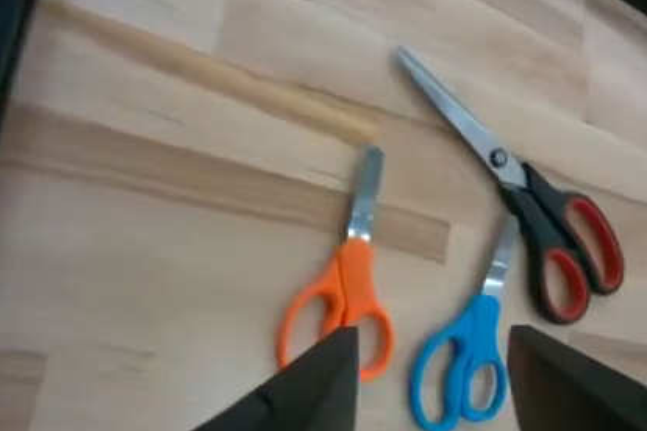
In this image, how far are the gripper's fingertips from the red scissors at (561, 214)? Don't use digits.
Twenty-two centimetres

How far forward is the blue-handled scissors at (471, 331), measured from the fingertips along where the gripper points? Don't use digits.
Fifteen centimetres

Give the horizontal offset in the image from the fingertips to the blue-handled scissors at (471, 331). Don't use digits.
Three centimetres right

